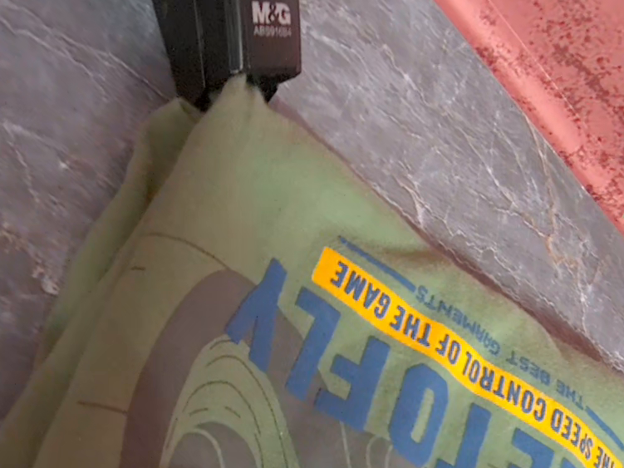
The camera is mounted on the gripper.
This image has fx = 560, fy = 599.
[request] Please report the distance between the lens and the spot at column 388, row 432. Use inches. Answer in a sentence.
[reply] From where the picture was taken, the spot at column 388, row 432 is about 6.4 inches away.
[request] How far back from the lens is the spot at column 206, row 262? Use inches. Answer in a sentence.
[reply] The spot at column 206, row 262 is at a depth of 5.4 inches.
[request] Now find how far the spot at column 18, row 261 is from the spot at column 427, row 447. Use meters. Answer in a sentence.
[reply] A string stretched from the spot at column 427, row 447 to the spot at column 18, row 261 would measure 0.126 meters.
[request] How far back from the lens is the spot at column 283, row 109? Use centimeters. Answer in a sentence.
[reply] Measured from the camera, the spot at column 283, row 109 is 20.3 centimeters away.
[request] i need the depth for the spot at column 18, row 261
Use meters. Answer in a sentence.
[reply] Along the camera's viewing axis, the spot at column 18, row 261 is 0.133 meters out.
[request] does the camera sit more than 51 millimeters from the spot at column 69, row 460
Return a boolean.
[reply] true
